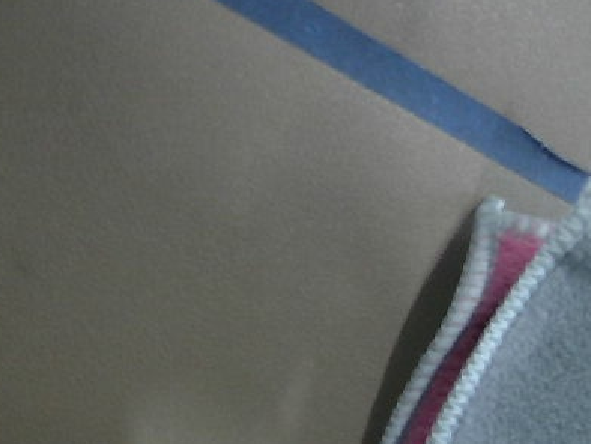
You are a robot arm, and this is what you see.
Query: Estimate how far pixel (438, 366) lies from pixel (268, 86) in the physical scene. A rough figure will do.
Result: 0.07 meters
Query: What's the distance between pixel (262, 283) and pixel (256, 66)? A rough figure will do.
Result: 0.05 meters
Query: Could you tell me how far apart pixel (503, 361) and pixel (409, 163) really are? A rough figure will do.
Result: 0.05 meters
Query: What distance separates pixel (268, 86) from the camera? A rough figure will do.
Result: 0.15 meters
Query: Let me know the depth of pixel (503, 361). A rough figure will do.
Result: 0.16 meters
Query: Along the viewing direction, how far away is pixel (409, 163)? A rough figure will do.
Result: 0.16 meters
